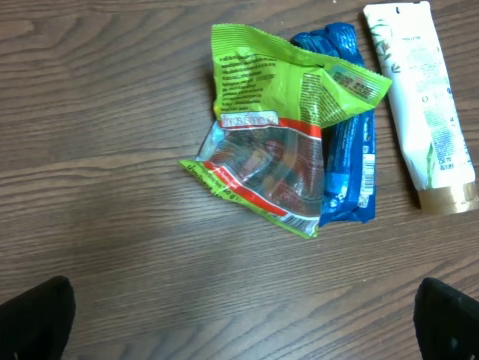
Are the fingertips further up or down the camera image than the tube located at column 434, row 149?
The fingertips are further down in the camera image.
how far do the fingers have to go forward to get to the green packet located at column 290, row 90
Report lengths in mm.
I'd say 180 millimeters.
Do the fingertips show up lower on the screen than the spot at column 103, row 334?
No.
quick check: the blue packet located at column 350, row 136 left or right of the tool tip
For the blue packet located at column 350, row 136, it's right.
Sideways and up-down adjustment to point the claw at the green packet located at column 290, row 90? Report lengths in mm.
39 millimeters to the right and 25 millimeters up, roughly.
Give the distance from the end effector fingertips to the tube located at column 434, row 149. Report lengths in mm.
277 millimeters from the fingertips.
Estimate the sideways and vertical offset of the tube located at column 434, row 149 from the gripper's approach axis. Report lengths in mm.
In the gripper's own frame, pointing the fingers straight at the tube located at column 434, row 149 calls for a shift of 180 millimeters to the right and 32 millimeters down.
